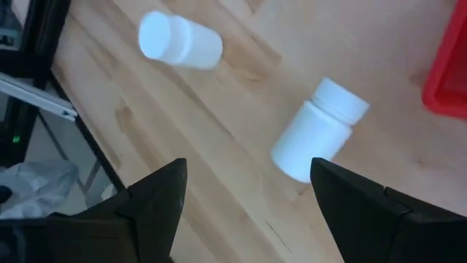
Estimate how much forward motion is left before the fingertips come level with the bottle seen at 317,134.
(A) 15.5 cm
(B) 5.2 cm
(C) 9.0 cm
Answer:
(B) 5.2 cm
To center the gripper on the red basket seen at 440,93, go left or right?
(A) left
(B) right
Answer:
(B) right
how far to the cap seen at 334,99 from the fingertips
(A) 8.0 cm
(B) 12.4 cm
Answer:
(A) 8.0 cm
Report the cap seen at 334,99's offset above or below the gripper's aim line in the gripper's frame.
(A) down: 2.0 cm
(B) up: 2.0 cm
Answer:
(B) up: 2.0 cm
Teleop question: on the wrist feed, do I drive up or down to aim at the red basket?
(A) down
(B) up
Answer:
(B) up
